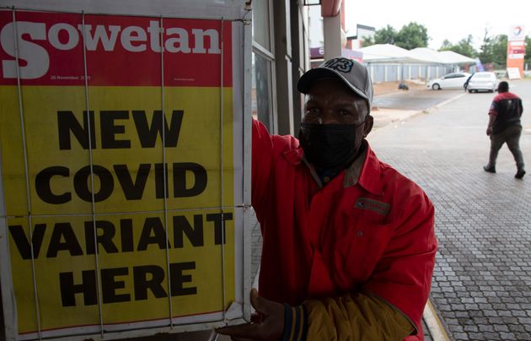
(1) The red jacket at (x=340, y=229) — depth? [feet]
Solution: 5.4 ft.
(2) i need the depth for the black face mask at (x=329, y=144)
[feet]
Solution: 5.8 ft.
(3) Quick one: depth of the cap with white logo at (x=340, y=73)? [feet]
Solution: 5.6 ft.
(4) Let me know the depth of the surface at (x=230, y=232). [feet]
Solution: 4.5 ft.
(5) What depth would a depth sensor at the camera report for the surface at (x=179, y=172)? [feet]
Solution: 4.4 ft.
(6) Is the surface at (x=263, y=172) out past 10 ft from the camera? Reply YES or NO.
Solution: NO.
